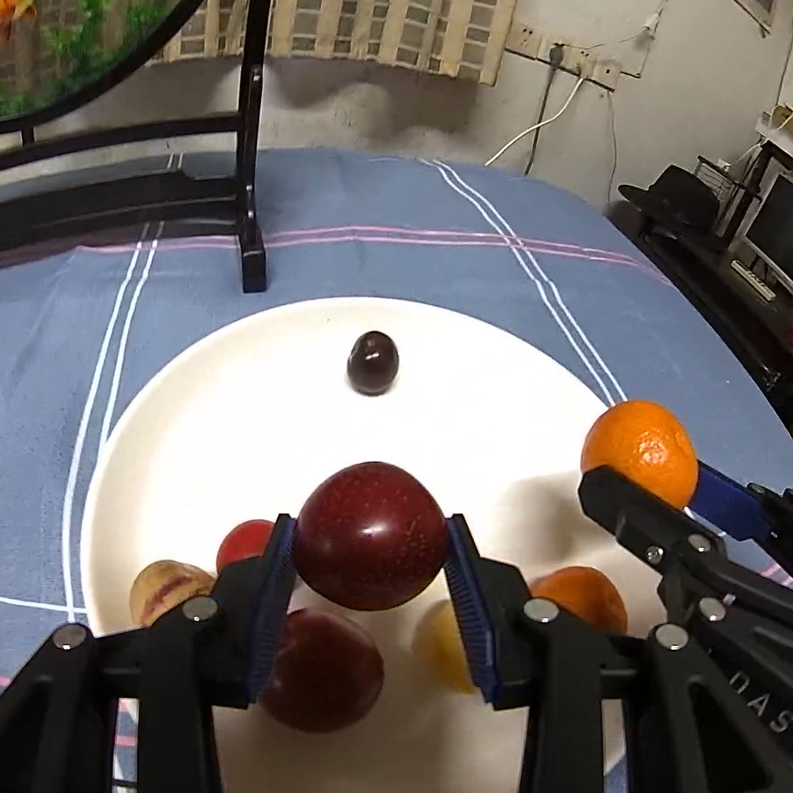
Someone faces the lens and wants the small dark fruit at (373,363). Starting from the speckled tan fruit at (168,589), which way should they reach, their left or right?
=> left
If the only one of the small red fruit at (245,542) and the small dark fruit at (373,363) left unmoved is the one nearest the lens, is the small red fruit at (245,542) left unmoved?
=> yes
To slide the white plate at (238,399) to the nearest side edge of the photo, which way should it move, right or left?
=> left
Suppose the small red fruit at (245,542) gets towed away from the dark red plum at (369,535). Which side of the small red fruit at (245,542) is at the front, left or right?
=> left
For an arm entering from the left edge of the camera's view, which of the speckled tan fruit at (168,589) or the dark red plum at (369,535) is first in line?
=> the speckled tan fruit
